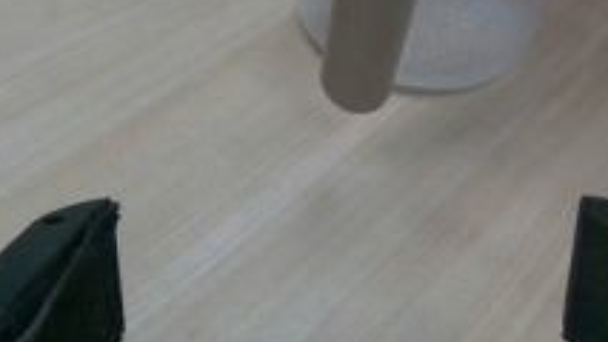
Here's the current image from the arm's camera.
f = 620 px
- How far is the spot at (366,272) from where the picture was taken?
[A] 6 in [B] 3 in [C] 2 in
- A
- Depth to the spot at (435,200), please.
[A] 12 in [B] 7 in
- B
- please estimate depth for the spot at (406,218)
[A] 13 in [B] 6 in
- B
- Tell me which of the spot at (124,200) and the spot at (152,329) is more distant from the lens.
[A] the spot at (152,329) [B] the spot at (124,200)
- B
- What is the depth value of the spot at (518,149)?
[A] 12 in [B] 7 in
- B
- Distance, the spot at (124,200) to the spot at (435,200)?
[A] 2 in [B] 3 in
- B
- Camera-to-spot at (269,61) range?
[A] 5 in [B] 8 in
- B
